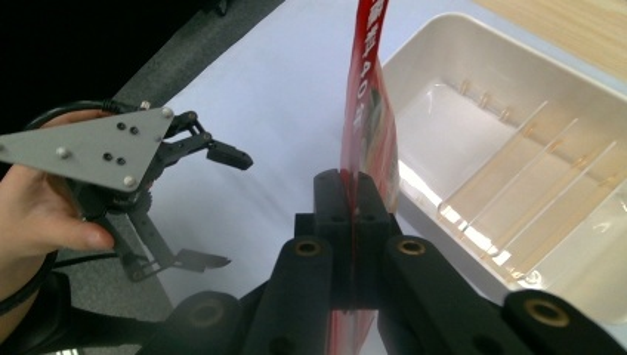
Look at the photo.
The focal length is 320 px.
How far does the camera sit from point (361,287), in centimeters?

8.1 cm

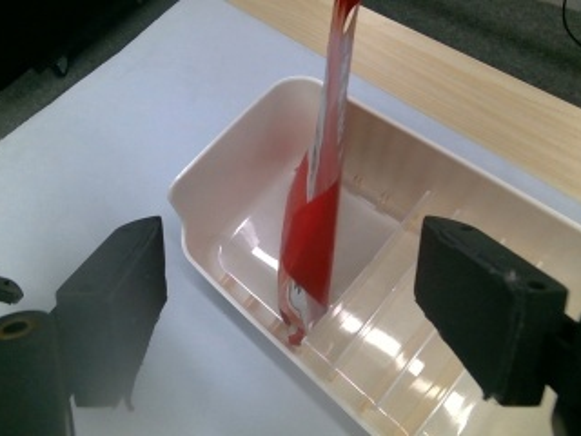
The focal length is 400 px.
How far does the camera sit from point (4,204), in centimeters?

35.4 cm

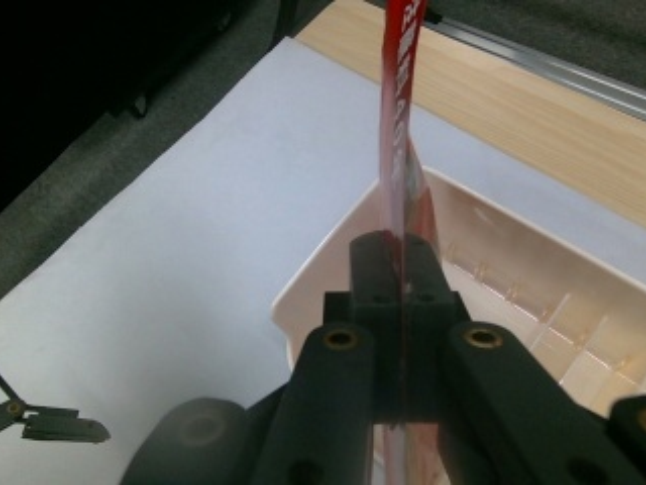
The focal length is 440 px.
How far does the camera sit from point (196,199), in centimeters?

40.7 cm

